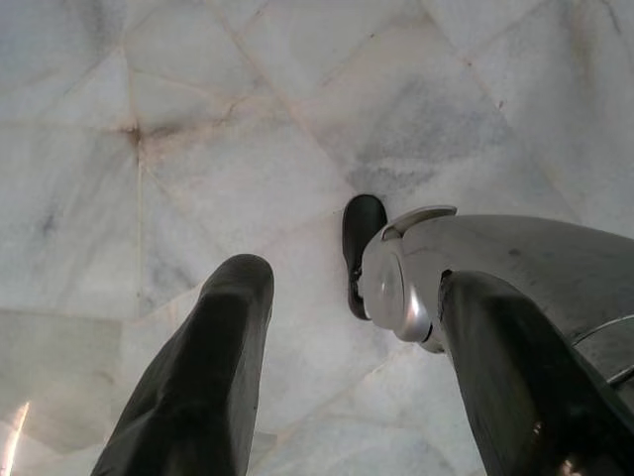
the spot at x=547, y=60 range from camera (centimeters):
61.8
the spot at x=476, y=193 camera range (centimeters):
63.6
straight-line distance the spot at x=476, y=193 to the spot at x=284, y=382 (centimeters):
43.8
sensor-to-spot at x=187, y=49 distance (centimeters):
62.0
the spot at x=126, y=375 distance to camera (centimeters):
68.5
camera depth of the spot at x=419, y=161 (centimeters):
63.1
